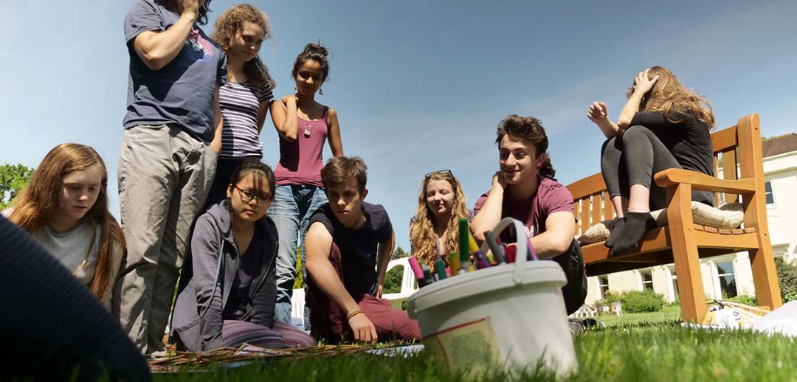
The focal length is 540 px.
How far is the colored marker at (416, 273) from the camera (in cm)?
163.3
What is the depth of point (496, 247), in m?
1.53
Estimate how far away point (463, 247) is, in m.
1.52
